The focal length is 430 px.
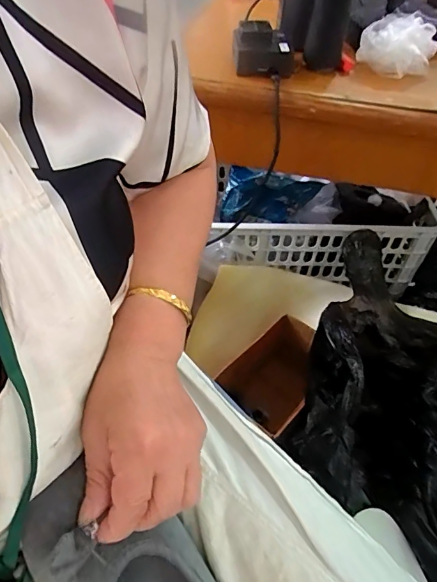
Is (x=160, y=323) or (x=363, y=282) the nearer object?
(x=160, y=323)

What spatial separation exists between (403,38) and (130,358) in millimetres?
544

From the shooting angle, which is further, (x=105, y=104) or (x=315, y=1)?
(x=315, y=1)

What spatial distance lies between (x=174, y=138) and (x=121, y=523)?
269 millimetres

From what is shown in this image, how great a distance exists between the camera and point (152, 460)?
26.2cm

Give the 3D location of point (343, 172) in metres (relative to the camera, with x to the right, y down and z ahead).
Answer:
(0.178, -0.168, 0.618)

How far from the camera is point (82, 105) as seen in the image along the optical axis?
21.0 centimetres

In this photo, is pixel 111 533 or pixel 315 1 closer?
pixel 111 533

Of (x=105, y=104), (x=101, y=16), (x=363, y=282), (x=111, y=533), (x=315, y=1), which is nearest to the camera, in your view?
(x=101, y=16)

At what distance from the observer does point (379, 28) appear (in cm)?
58.1

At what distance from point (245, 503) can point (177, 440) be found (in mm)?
104

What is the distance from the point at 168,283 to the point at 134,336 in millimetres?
57

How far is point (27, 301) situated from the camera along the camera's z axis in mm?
205

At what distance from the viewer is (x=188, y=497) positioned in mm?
281

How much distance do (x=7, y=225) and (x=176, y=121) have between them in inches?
7.02

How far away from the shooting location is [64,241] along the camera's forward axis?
0.687 feet

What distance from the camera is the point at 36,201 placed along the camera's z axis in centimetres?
19.1

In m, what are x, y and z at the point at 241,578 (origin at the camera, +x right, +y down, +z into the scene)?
(0.016, 0.208, 0.310)

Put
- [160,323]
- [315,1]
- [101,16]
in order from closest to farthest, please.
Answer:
[101,16] < [160,323] < [315,1]

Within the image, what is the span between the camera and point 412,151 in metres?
0.571

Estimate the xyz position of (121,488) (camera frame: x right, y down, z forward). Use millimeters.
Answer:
(-60, 121, 260)

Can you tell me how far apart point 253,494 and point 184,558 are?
0.070 m

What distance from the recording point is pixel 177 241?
359 millimetres
